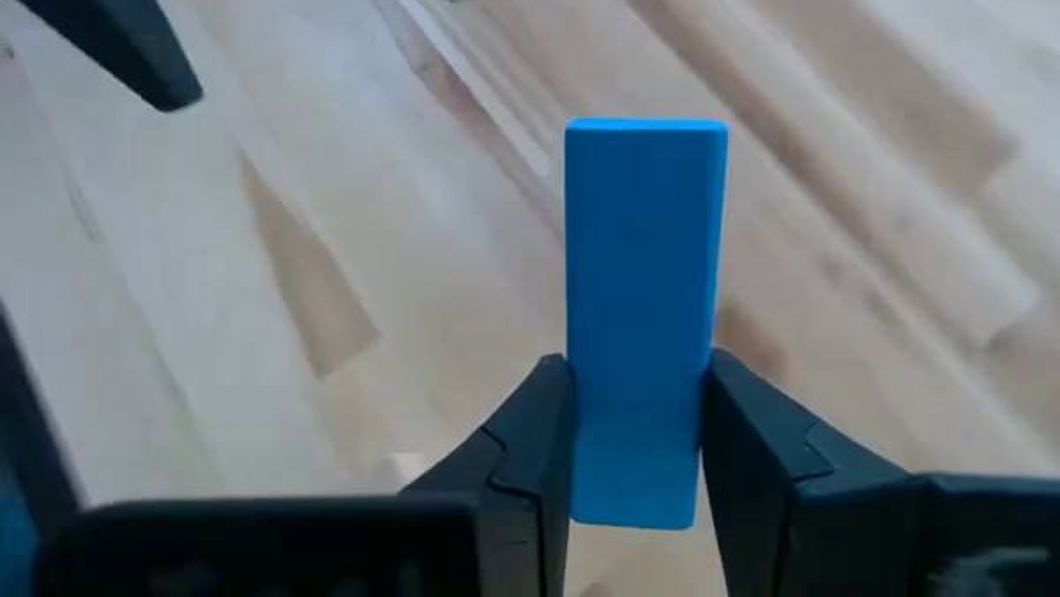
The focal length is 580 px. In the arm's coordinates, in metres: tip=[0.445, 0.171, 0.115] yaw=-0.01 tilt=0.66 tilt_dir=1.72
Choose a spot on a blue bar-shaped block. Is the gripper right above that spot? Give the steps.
Blue bar-shaped block: pixel (645, 165)
Where the gripper would land: (630, 378)
Offset right in the picture: about 0.005 m
Offset up in the picture: about 0.028 m
Picture right, in the arm's axes = (cos(yaw), sin(yaw)) = (cos(-0.01), sin(-0.01)) = (1.000, -0.010)
Picture up, in the arm's axes = (-sin(yaw), cos(yaw)) = (0.010, 1.000)
Move = offset right * picture right + offset up * picture up = 0.005 * (1.000, -0.010) + 0.028 * (0.010, 1.000) = (0.005, 0.028) m
Target = tip + move = (0.445, 0.171) + (0.005, 0.028) = (0.450, 0.199) m
Distance to move = sqrt(0.005^2 + 0.028^2) = 0.028 m
Lined up (within 0.02 m)? 0.028 >= 0.02, so no
